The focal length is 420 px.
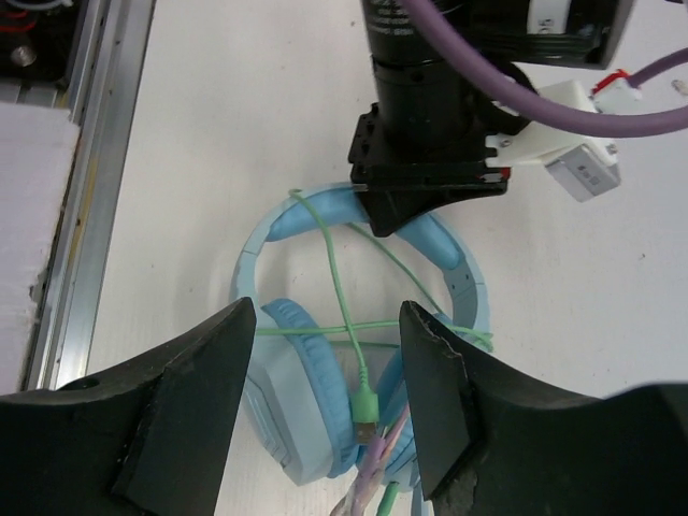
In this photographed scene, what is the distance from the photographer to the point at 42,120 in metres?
0.37

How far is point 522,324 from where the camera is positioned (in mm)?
396

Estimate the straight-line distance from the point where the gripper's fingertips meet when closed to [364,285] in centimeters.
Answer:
23.1

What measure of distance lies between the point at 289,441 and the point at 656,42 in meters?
0.68

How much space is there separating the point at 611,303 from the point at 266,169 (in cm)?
36.8

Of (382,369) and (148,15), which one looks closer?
(382,369)

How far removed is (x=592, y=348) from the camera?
402mm

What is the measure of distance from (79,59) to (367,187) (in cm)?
32.8

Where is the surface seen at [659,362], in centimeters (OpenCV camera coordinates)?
(31.1, 9.7, 41.0)

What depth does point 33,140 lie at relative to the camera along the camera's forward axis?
0.36 metres

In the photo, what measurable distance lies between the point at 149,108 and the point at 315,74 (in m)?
0.17

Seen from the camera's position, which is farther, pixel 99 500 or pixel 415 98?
pixel 415 98

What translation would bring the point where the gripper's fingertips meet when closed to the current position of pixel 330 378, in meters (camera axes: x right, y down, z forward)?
(-0.001, 0.047, 0.084)

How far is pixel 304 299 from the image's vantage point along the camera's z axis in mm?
365

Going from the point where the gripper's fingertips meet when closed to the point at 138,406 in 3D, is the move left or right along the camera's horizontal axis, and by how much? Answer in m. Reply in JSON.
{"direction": "left", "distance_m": 0.027}

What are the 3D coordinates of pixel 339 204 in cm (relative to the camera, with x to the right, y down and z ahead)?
(-0.4, -4.3, 30.7)

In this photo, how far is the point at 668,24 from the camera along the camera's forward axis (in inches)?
22.62

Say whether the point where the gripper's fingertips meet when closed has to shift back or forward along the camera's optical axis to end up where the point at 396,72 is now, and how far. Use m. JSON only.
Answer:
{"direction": "forward", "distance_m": 0.066}

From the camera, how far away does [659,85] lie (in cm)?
53.3

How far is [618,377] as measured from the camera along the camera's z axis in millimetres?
398

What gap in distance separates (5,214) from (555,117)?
1.313 feet

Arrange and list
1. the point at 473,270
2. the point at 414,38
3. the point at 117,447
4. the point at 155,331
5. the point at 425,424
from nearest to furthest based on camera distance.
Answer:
the point at 117,447 < the point at 425,424 < the point at 414,38 < the point at 473,270 < the point at 155,331

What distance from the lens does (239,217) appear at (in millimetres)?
377

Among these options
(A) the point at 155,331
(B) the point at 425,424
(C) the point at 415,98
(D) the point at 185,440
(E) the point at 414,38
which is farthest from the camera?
(A) the point at 155,331

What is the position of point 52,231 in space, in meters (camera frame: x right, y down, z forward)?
(-0.240, -0.027, 0.342)

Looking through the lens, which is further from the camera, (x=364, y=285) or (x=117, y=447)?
(x=364, y=285)

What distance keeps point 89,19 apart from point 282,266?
315 millimetres
